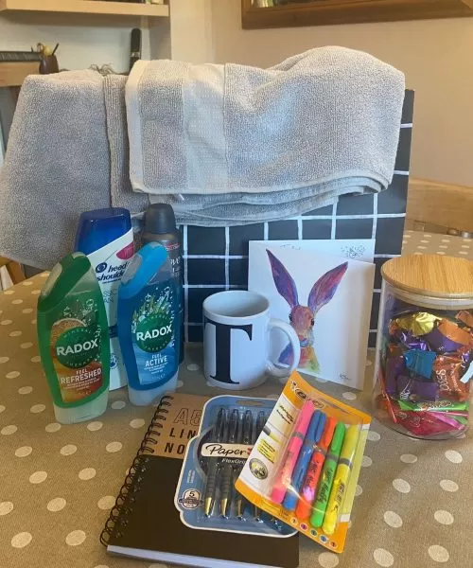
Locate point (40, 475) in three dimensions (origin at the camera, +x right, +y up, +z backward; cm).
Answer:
(-19, -19, -53)

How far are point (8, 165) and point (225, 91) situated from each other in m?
0.28

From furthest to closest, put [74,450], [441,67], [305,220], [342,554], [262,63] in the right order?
[262,63] > [441,67] > [305,220] > [74,450] > [342,554]

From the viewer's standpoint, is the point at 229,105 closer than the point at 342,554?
No

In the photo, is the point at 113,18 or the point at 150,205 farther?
the point at 113,18

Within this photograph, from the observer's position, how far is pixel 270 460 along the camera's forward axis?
0.51 m

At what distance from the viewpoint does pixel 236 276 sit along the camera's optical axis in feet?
2.42

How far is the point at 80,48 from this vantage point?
6.24 feet

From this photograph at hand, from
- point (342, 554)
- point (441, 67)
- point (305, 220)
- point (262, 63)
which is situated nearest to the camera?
point (342, 554)

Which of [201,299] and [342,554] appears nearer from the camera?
[342,554]

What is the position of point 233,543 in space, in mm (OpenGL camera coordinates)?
(-3, -212, -445)

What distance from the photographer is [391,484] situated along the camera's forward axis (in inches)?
20.4

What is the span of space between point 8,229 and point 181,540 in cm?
44

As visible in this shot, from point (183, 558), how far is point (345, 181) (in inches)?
16.7

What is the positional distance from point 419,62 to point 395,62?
0.08 metres

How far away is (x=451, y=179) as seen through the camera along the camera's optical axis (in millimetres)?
1497

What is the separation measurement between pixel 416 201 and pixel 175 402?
874mm

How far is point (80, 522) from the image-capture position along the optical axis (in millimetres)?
478

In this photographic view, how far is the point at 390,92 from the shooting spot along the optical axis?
0.63m

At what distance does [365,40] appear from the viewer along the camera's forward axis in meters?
1.59

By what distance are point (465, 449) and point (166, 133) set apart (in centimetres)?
48

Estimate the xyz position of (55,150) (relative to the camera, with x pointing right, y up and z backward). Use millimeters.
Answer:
(-218, 161, -657)

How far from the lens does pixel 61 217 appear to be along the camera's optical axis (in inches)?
27.3
